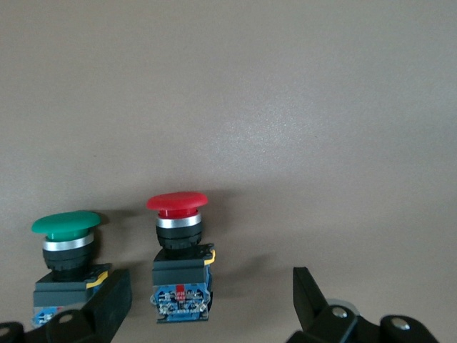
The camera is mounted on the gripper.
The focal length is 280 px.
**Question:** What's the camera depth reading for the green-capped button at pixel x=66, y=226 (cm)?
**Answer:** The camera is 17.2 cm from the green-capped button at pixel x=66, y=226.

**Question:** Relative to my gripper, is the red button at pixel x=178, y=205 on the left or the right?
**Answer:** Left, that's it.

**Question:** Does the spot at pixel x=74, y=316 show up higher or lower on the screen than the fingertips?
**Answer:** The spot at pixel x=74, y=316 is lower in the image.

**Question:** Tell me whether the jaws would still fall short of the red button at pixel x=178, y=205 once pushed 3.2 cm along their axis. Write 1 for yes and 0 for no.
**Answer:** 0

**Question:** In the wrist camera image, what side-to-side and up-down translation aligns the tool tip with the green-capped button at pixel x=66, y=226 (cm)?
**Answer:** 9.2 cm left and 2.5 cm up, roughly.

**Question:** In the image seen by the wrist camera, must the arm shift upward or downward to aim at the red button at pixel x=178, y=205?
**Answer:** Up, in the camera frame.

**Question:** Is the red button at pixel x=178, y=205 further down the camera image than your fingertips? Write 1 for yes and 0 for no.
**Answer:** 0.

